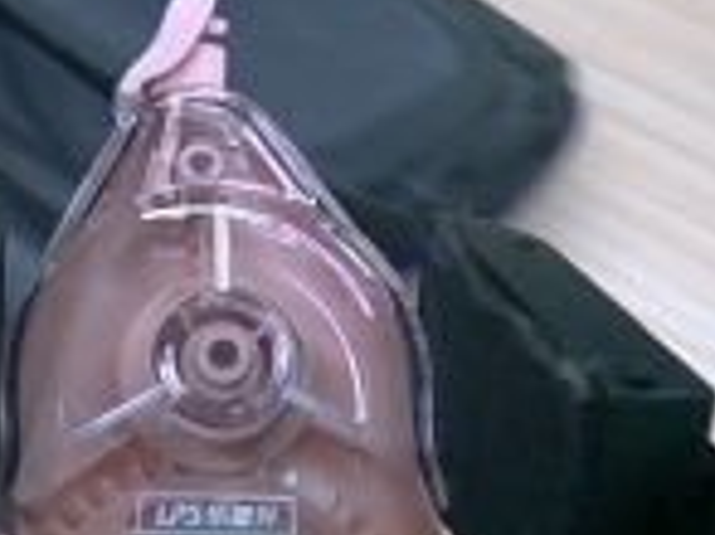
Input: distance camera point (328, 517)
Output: approx. 8.2 cm
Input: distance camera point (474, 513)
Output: approx. 8.8 cm
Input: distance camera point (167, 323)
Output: approx. 8.5 cm
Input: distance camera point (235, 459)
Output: approx. 8.2 cm
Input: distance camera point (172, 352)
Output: approx. 8.4 cm
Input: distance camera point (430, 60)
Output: approx. 26.9 cm
